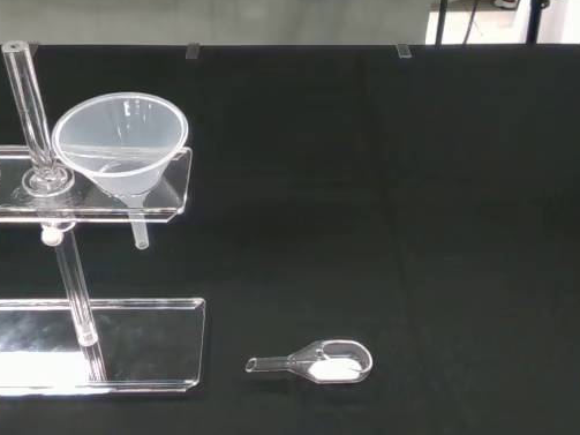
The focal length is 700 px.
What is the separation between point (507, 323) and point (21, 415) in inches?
16.82

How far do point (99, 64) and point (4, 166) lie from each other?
1.711 feet

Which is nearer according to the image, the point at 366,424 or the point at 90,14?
the point at 366,424

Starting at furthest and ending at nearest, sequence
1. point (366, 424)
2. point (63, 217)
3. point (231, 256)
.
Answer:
point (231, 256) > point (366, 424) > point (63, 217)

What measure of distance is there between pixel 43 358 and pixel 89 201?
0.637ft

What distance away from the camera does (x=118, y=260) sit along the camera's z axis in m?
0.701

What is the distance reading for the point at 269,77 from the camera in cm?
97.7

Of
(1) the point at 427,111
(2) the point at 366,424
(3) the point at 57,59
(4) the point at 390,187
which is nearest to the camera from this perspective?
(2) the point at 366,424

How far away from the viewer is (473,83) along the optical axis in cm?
97.8

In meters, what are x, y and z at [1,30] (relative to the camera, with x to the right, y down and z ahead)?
(-0.576, -0.375, 1.409)

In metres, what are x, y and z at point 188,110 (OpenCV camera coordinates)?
(-0.132, -0.139, 0.910)

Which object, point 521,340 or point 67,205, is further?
point 521,340

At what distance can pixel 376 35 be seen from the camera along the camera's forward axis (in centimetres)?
144.2

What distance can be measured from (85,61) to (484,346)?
0.676m

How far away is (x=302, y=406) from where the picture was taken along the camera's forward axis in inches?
22.78

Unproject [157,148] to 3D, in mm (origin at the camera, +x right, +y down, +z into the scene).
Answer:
(-95, -50, 502)

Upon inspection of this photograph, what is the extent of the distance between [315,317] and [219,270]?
0.110m

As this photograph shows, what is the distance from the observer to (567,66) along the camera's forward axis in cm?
101.8

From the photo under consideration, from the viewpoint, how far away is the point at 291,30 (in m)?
1.425

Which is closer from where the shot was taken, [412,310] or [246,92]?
[412,310]

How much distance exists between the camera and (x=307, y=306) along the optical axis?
66.0 cm

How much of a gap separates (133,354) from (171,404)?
62 millimetres

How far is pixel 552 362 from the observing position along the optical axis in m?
0.621
